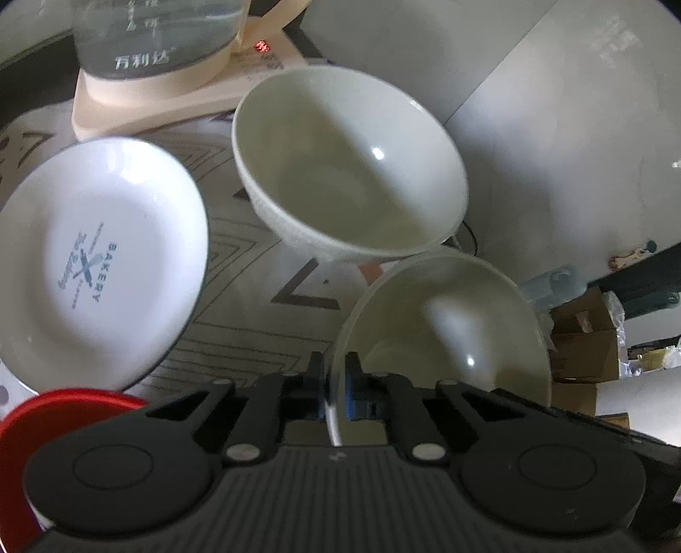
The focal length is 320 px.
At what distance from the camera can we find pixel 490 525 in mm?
36

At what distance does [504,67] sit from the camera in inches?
22.47

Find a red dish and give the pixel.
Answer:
(38,430)

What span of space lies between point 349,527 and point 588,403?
0.92 metres

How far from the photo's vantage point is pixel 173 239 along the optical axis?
182mm

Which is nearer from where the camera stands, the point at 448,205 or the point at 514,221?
the point at 448,205

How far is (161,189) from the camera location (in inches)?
7.11

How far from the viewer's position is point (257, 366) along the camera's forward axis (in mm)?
187

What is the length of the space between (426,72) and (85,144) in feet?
2.14

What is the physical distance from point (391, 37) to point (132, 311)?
56.2 centimetres

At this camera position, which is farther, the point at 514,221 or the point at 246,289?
the point at 514,221

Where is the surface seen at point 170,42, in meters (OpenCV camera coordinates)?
(-0.113, -0.165, 0.146)

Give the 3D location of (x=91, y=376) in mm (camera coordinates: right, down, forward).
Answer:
(-153, 57, 149)

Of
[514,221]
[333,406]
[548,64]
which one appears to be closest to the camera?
[333,406]

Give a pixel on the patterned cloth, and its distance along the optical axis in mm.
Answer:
(251, 272), 203 mm

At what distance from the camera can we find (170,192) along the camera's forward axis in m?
0.18

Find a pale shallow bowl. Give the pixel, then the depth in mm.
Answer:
[447,335], 213 mm

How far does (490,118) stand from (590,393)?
2.572ft

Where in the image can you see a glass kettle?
(157,38)

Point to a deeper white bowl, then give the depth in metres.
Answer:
(349,169), 0.254 metres

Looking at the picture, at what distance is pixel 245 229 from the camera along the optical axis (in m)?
0.21

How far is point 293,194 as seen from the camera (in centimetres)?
23.2
